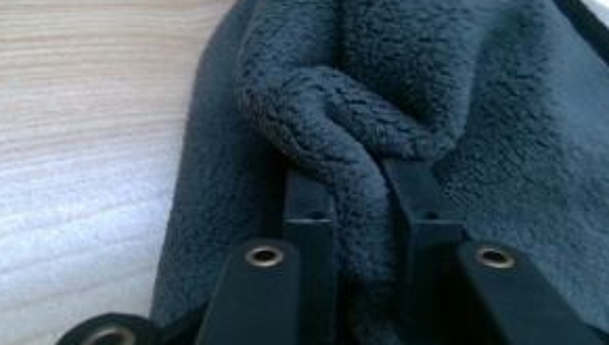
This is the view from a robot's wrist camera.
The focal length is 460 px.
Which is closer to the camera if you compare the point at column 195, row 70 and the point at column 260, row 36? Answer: It's the point at column 260, row 36.
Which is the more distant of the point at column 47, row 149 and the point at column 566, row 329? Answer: The point at column 47, row 149.
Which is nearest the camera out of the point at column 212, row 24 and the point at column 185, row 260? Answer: The nearer one is the point at column 185, row 260.
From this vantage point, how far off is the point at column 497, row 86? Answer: Estimated at 11.1 cm.
